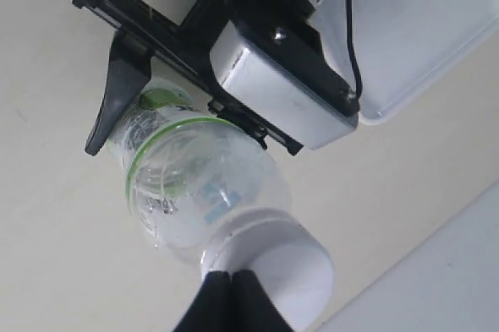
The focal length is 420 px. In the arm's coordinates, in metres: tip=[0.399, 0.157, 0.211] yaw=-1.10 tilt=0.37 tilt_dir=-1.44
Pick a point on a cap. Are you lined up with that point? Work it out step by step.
Cap: at (292, 270)
Going straight down, the gripper lands at: (193, 231)
Error right in the image ≈ 0.017 m
Error up in the image ≈ 0.008 m (measured in the arm's xy plane; from this camera angle, the point appears below the landing spot)
Image right, in the arm's axes = (cos(yaw), sin(yaw)) = (cos(-1.10), sin(-1.10)) = (0.454, -0.891)
Image up, in the arm's axes = (-sin(yaw), cos(yaw)) = (0.891, 0.454)
Move = error right × image right + error up × image up = 0.017 × (0.454, -0.891) + 0.008 × (0.891, 0.454) = (0.015, -0.012) m
New position = tip + move = (0.399, 0.157) + (0.015, -0.012) = (0.414, 0.145) m
Distance to move = √(0.015² + (-0.012)²) = 0.019 m
Lined up (within 0.02 m)? 0.019 < 0.02, so yes
